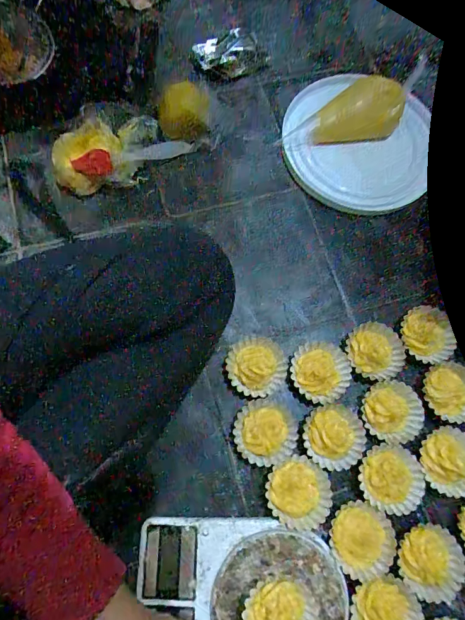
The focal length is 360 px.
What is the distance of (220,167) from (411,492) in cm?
50.8

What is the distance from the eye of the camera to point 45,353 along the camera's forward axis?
0.41 meters

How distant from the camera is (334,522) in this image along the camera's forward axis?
0.40 meters

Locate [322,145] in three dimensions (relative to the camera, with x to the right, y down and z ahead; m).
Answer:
(0.136, -0.248, 0.537)

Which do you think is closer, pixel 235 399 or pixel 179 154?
pixel 235 399

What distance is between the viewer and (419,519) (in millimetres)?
401

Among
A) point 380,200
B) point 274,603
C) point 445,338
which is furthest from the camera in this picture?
point 380,200

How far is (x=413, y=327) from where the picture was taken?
0.46 meters

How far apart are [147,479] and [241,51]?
62.3 cm

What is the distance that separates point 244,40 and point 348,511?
2.173 feet

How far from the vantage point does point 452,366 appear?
44.8 cm

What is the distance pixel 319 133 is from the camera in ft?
1.74

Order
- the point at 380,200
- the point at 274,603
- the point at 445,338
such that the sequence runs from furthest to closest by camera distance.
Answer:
the point at 380,200 > the point at 445,338 > the point at 274,603

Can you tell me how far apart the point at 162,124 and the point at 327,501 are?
0.56 m

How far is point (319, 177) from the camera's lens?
0.54 m

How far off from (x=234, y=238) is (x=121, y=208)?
0.20 m

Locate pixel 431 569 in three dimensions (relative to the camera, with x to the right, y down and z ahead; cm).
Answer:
(21.7, 28.3, 38.7)

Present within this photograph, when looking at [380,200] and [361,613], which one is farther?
[380,200]

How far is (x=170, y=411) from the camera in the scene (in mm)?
430

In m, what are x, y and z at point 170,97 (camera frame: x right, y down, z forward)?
(-0.096, -0.330, 0.552)

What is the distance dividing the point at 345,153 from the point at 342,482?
45.7 cm

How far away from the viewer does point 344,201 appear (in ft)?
1.75
